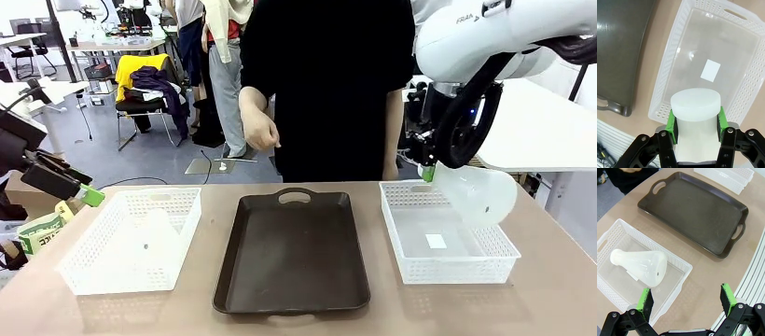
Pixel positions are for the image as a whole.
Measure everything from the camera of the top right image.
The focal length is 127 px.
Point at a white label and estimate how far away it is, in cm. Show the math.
Location: (710, 70)
Edges: (706, 80), (714, 61)
Size in the image = √((714 − 706)² + (80 − 61)²) = 21 px
True size ≈ 5.0 cm
Depth = focal length × true size ÷ size in the image = 127 × 5.0 ÷ 21 = 30.2 cm
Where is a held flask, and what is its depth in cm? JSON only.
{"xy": [695, 101], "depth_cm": 12.5}
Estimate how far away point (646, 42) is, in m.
0.29
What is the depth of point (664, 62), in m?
0.24
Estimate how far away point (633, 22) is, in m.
0.27
